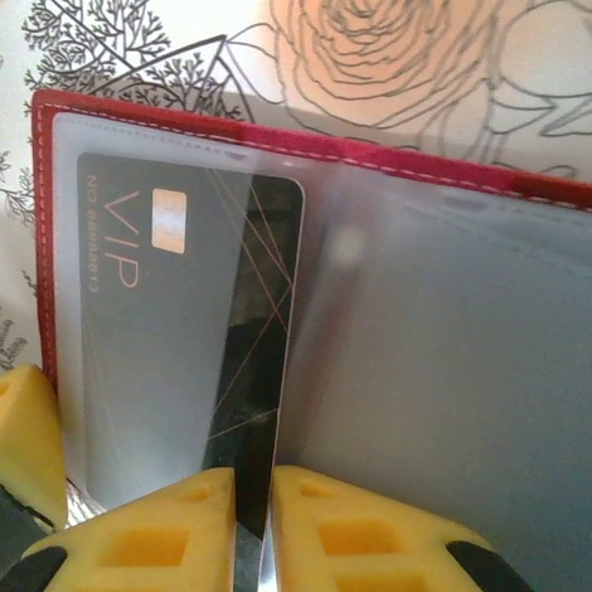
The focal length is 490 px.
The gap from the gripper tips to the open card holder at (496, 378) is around 1.9 inches.
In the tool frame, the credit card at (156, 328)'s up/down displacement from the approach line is 0.9 inches up.
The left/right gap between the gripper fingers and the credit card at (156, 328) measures 0.8 inches left.
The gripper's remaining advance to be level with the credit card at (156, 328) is 0.9 inches.
